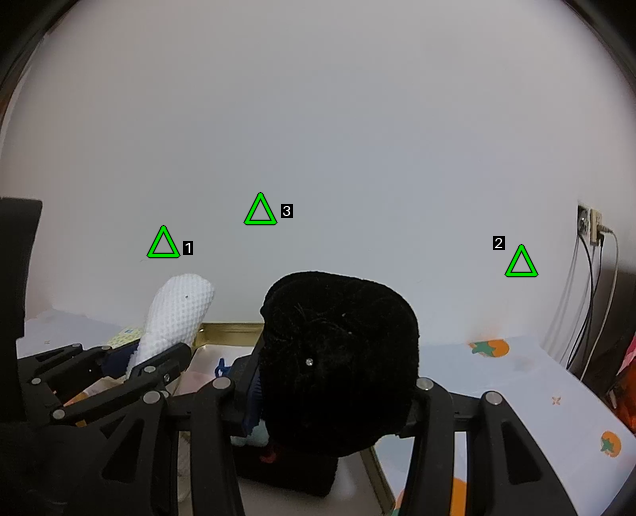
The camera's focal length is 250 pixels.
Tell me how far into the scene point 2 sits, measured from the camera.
27.5 cm
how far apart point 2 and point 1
53.2 cm
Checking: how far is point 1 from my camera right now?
30.1 cm
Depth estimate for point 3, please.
27.4 cm
